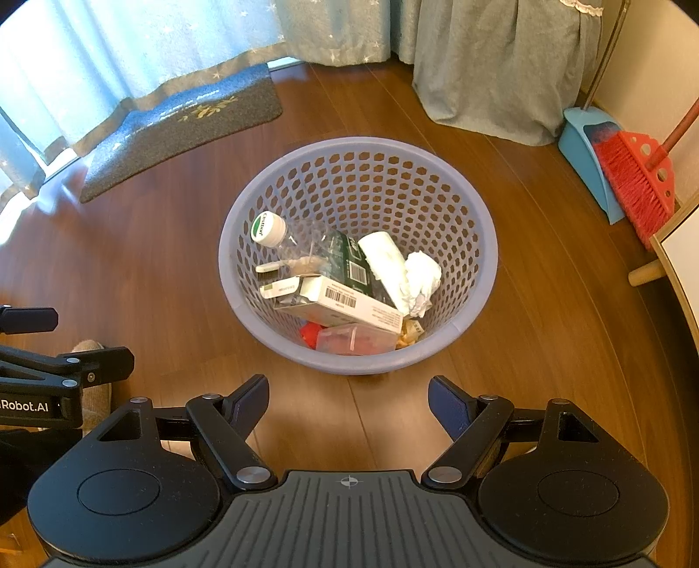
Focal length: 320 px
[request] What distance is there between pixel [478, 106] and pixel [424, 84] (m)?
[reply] 0.132
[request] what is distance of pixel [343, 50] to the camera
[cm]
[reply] 63.9
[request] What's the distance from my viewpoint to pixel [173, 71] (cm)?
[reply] 62.3
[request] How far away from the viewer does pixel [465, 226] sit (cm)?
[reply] 28.3
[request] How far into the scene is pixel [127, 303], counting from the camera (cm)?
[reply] 49.5
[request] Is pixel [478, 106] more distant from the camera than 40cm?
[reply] Yes
